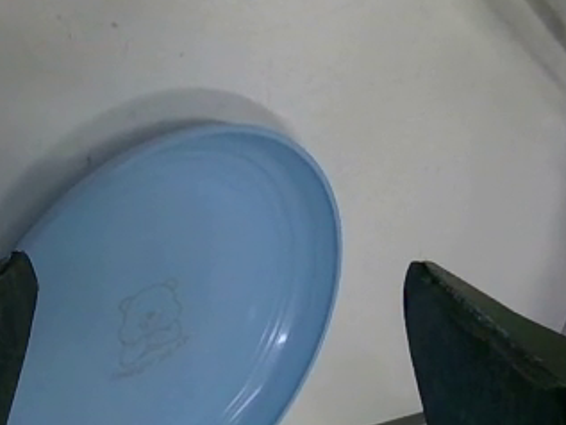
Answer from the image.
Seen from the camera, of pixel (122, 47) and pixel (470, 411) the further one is pixel (122, 47).
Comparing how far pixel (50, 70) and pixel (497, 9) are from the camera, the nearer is pixel (50, 70).
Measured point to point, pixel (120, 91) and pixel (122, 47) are 0.7 in apart.
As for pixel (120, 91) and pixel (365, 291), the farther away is pixel (365, 291).
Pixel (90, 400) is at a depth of 11.8 in.
